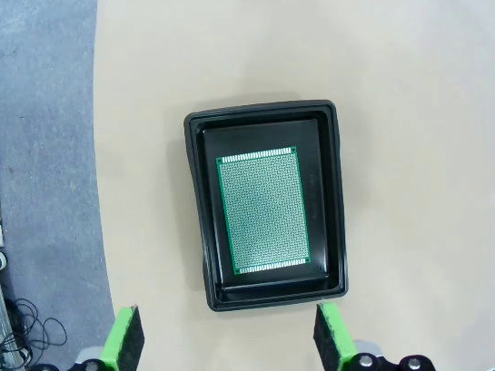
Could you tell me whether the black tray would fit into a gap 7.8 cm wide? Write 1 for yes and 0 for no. 0
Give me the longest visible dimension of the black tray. 19.1 cm
